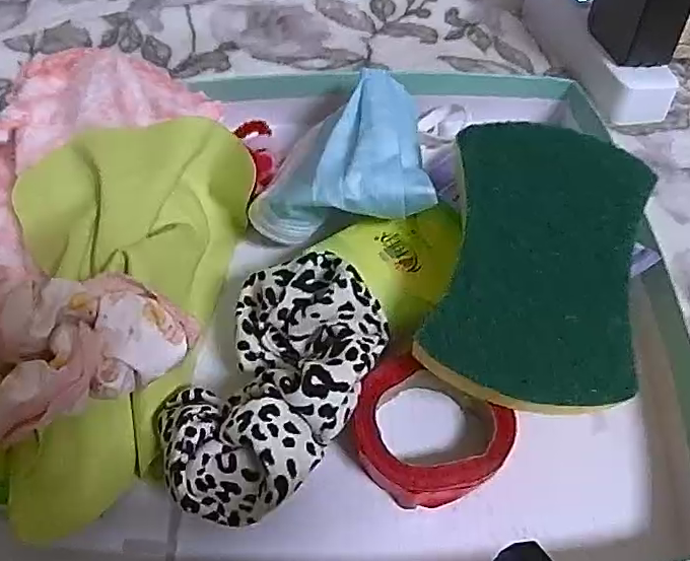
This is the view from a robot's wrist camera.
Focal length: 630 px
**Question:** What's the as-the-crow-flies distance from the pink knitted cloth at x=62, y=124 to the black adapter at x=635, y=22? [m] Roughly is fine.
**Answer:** 0.29 meters

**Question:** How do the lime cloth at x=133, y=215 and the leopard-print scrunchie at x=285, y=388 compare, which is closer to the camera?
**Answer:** the leopard-print scrunchie

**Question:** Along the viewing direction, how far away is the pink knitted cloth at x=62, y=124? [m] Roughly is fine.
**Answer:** 0.25 meters

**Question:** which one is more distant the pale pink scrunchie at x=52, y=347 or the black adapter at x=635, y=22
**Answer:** the black adapter

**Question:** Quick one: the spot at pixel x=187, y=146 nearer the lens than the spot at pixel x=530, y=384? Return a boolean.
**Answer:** false

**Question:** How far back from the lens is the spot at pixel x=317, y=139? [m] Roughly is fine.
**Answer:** 0.26 meters

